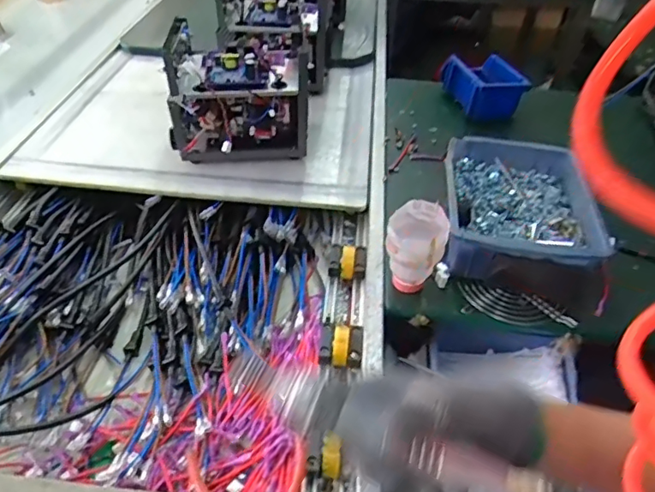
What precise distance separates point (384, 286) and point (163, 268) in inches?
12.94

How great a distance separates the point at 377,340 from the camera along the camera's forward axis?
1.979 feet

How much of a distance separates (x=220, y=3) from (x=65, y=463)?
0.792 meters

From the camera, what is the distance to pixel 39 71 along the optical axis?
1080 mm

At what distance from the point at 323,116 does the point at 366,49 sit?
1.050 ft

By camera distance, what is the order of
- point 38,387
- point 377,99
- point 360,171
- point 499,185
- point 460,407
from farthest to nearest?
point 377,99 → point 360,171 → point 499,185 → point 38,387 → point 460,407

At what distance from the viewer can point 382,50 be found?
1.233 m

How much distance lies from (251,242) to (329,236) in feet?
0.414

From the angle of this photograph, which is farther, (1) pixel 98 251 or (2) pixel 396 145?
(2) pixel 396 145

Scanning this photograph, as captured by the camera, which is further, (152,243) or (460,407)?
(152,243)

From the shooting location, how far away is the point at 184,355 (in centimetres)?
65.5

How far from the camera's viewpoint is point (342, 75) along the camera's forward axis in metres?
1.102

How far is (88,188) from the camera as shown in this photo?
827mm

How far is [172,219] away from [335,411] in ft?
1.772

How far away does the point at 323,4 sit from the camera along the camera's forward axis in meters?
0.968

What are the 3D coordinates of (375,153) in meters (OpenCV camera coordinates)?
(0.081, -0.157, 0.904)

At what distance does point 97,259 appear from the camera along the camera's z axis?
2.527ft

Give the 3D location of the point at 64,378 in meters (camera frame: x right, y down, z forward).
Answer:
(-0.328, 0.165, 0.644)

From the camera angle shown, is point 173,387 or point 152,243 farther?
point 152,243

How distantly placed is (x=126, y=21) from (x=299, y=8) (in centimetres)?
53.9

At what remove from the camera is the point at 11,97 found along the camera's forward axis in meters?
1.033

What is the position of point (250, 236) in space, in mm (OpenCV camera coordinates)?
(-116, -15, 786)

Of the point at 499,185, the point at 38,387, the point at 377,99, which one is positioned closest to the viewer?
the point at 38,387
